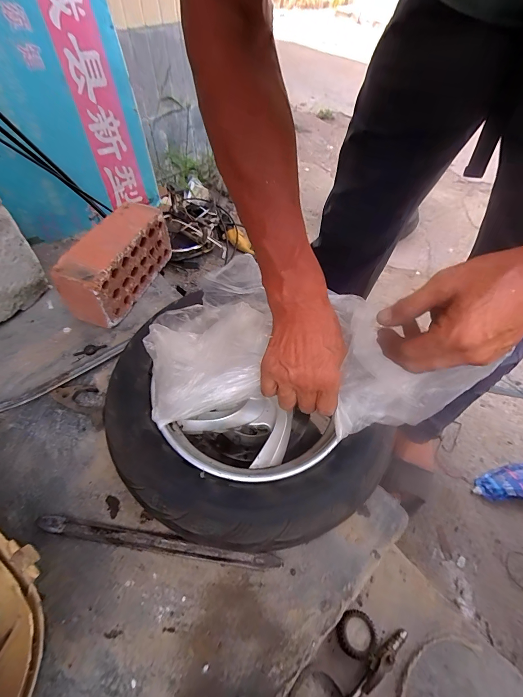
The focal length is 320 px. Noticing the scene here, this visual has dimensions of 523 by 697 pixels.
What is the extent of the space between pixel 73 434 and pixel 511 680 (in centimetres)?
68.4

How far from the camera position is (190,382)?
1.216 ft

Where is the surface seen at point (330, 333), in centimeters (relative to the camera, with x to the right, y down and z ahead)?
(7.3, -1.6, 33.9)

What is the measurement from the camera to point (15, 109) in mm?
572

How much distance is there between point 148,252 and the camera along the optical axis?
61.5 centimetres

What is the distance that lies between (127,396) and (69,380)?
0.550 ft

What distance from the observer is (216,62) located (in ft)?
0.842

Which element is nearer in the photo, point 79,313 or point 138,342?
point 138,342

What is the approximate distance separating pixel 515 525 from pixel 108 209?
1221 millimetres

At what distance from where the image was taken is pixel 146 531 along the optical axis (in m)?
0.394

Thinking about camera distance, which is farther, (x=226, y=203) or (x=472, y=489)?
(x=226, y=203)

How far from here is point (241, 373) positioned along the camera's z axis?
38.3 centimetres

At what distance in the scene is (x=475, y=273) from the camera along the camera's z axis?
258 mm

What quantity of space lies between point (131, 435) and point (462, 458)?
0.856m

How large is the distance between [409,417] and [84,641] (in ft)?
1.419

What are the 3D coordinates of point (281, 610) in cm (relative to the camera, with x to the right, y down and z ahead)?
(2.3, 29.3, 35.6)

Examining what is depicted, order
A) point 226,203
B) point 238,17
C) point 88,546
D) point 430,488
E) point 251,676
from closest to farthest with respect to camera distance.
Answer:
1. point 238,17
2. point 251,676
3. point 88,546
4. point 430,488
5. point 226,203

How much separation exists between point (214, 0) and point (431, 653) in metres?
0.754

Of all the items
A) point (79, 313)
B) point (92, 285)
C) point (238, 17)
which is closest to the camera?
point (238, 17)

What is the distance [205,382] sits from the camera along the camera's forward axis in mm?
380

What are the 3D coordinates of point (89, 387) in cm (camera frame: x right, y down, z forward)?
(-27.0, 6.2, 50.1)

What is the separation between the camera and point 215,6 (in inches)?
9.34
